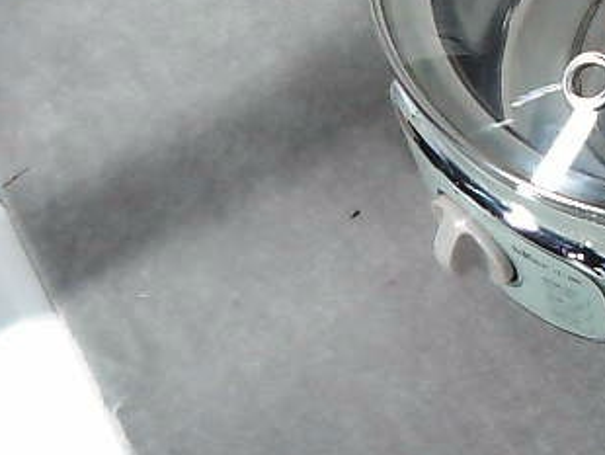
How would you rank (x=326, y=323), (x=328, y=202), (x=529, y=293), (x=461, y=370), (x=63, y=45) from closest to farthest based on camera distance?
(x=529, y=293), (x=461, y=370), (x=326, y=323), (x=328, y=202), (x=63, y=45)

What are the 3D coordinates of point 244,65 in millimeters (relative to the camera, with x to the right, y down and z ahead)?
(-30, -87, 495)

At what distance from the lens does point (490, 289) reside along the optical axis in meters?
0.380

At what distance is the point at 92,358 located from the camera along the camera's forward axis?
454mm

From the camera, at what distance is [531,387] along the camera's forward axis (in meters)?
0.354

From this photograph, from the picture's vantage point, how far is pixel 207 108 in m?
0.493

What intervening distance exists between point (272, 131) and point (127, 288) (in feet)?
0.353

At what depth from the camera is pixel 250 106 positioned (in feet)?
1.579

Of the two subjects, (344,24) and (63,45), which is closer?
(344,24)

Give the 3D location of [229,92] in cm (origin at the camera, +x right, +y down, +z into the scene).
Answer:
(-3.8, -7.2, 49.1)

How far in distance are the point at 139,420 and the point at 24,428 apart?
63 mm

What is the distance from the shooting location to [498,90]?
36.4 cm

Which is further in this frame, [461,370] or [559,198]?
[461,370]

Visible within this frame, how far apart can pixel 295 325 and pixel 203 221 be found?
81 millimetres

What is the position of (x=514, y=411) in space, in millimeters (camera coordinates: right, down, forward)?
(87, 76, 353)

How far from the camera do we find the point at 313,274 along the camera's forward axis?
1.385 feet

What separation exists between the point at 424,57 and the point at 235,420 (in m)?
0.198

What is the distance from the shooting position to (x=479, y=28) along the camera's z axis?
0.351 m

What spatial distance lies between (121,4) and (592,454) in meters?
0.380

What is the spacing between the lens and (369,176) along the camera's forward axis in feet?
1.416

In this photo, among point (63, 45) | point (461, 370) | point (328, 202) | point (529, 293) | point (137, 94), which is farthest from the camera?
point (63, 45)

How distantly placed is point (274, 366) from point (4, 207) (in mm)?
201

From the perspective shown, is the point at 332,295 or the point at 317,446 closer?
the point at 317,446
